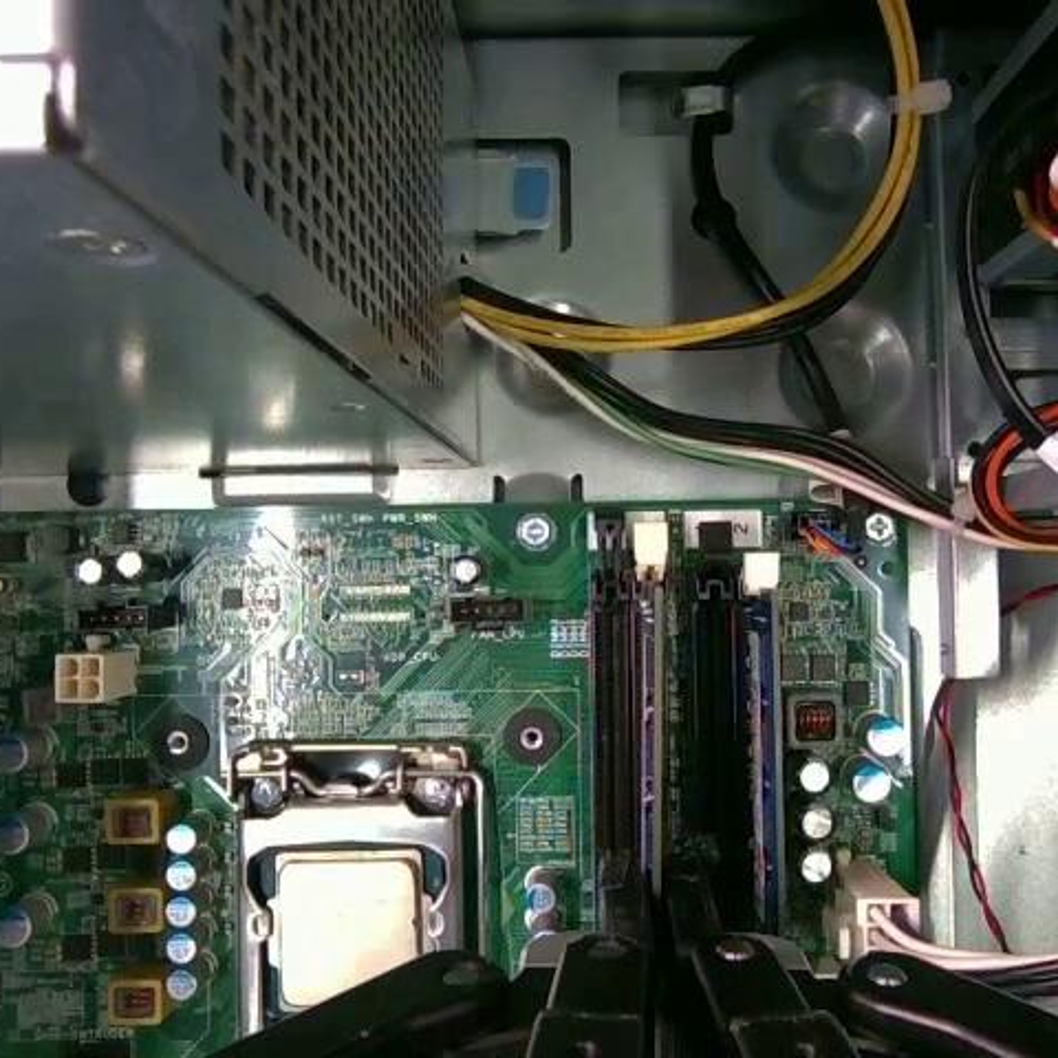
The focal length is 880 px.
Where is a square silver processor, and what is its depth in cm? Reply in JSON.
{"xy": [349, 909], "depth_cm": 17.7}
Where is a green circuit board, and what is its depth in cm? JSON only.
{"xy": [300, 627], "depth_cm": 18.5}
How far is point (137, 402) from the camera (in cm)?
11.5
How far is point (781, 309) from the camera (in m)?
0.16
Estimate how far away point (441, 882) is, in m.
0.18
